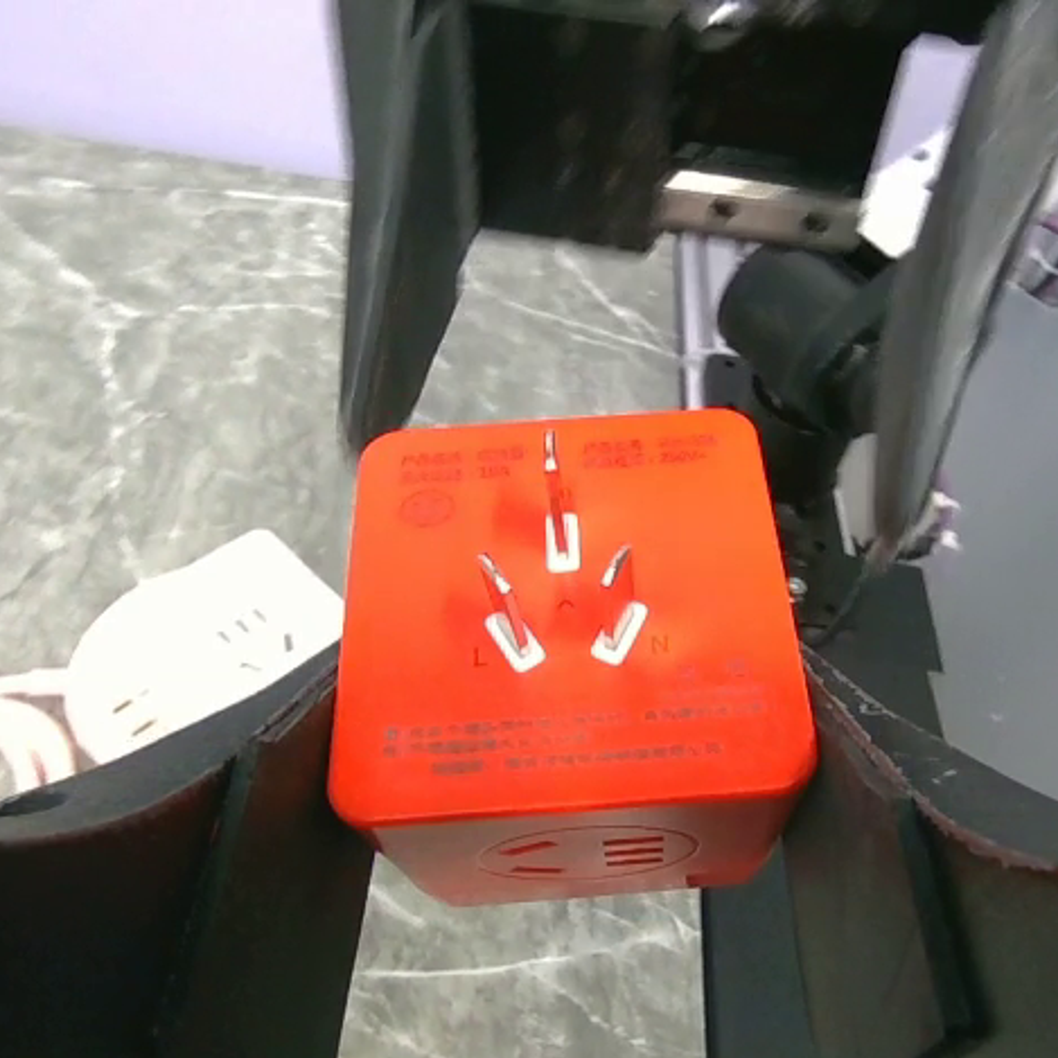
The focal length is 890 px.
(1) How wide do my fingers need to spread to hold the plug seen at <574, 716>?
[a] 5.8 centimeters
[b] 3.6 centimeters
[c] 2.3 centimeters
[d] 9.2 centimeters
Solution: a
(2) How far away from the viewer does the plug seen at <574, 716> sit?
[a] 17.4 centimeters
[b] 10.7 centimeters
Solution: b
